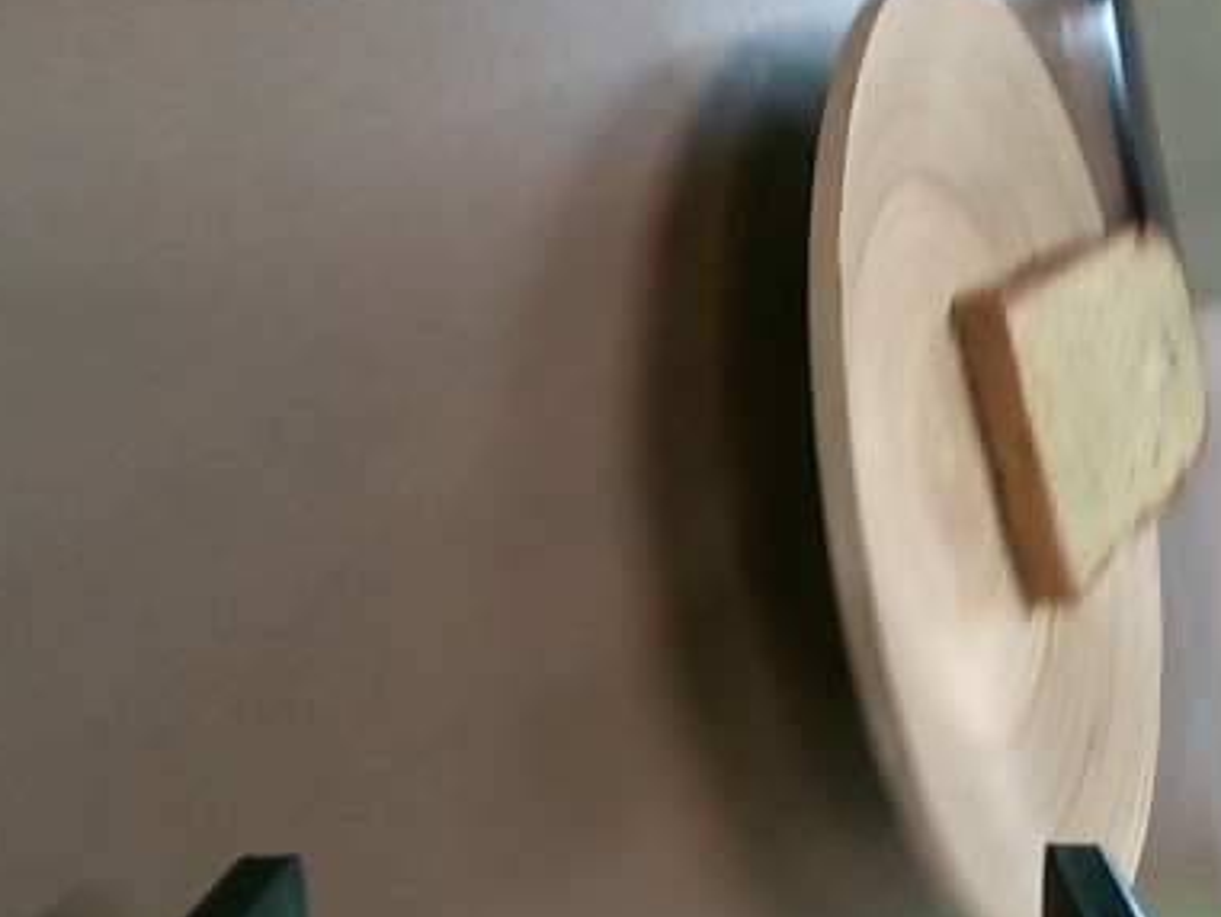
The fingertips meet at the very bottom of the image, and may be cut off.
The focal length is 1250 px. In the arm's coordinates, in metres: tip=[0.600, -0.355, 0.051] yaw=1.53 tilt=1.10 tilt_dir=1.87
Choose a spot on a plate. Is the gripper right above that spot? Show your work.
Plate: at (911, 460)
Where the gripper would land: (358, 852)
Offset right in the image ≈ 0.203 m
Offset up in the image ≈ 0.089 m
Image right, in the arm's axes = (cos(yaw), sin(yaw)) = (cos(1.53), sin(1.53)) = (0.041, 0.999)
Image up, in the arm's axes = (-sin(yaw), cos(yaw)) = (-0.999, 0.041)
Move = offset right * image right + offset up * image up = 0.203 * (0.041, 0.999) + 0.089 * (-0.999, 0.041) = (-0.081, 0.206) m
Target = tip + move = (0.600, -0.355) + (-0.081, 0.206) = (0.519, -0.149) m
Distance to move = sqrt((-0.081)^2 + 0.206^2) = 0.221 m
Lined up (within 0.02 m)? 0.221 >= 0.02, so no
